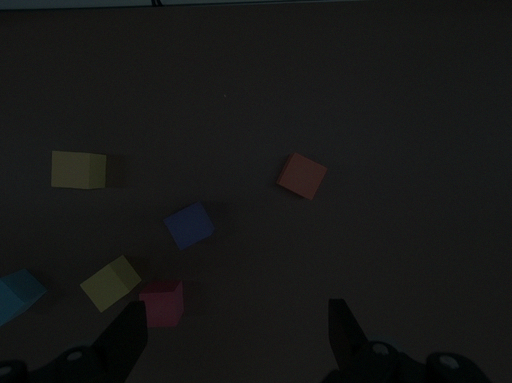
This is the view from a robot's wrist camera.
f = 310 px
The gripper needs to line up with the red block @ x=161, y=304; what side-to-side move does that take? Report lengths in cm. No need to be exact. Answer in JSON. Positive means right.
{"right_cm": -15}
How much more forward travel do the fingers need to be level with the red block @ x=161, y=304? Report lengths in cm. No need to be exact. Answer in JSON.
{"value_cm": 35}
